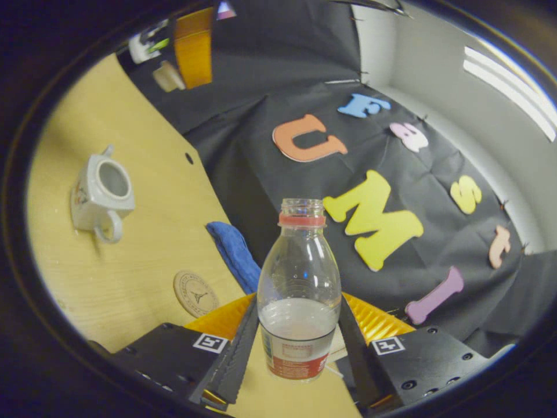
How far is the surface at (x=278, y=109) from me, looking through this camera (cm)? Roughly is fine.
I'd estimate 107 centimetres.
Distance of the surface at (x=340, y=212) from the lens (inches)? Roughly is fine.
Maybe 28 inches.
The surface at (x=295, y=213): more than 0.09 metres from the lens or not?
yes
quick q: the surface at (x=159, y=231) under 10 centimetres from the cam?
no
